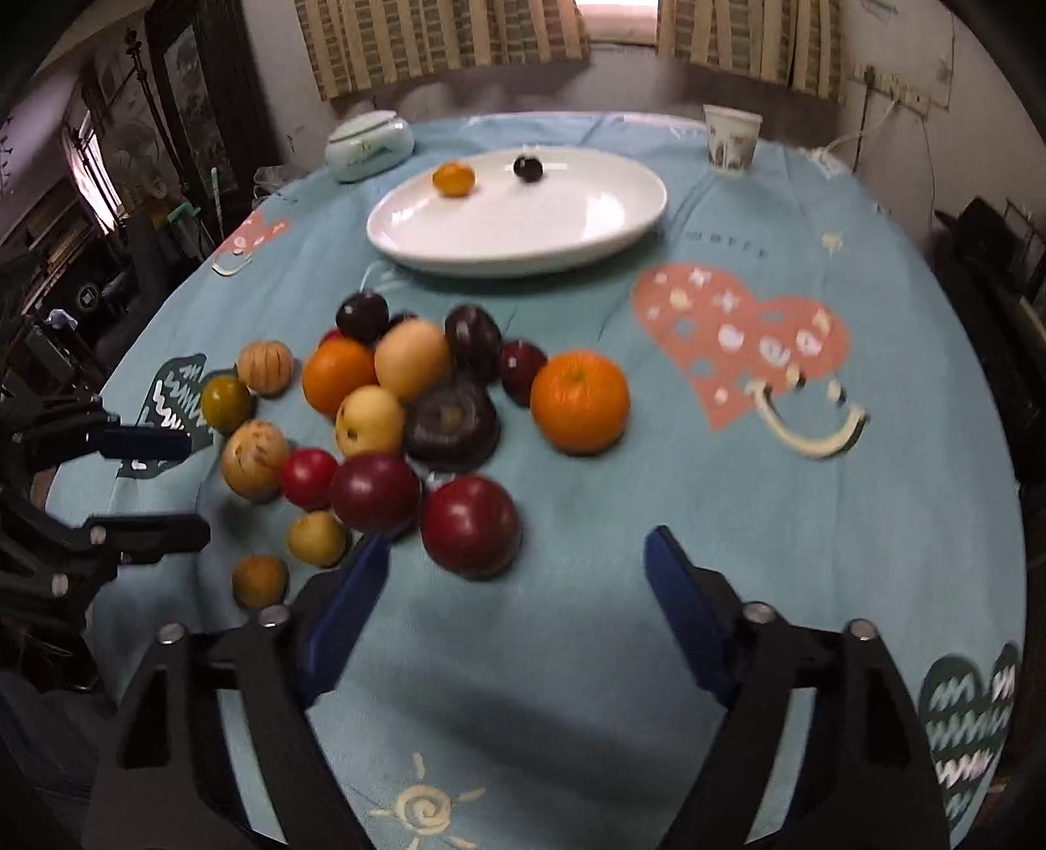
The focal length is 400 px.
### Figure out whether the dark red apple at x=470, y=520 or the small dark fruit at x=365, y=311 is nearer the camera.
The dark red apple

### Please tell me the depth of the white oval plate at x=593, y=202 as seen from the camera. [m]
0.317 metres

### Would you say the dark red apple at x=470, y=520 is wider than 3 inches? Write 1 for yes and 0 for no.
0

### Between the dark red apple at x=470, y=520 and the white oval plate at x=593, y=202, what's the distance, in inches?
12.1 inches

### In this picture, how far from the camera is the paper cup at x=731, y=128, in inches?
11.9 inches

